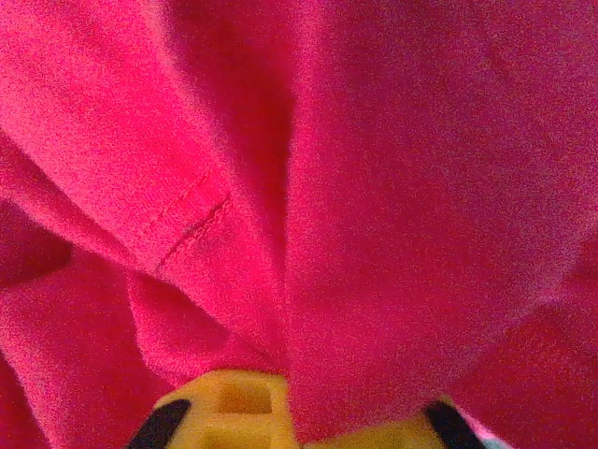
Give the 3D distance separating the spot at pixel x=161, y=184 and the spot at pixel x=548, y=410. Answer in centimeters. 9.6 centimeters
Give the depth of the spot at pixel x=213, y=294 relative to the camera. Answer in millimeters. 73 millimeters
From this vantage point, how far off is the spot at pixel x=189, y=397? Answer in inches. 2.5 inches
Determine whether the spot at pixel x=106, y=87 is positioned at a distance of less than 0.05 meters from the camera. No
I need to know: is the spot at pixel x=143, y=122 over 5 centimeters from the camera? Yes
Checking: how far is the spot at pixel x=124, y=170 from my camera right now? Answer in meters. 0.076 meters
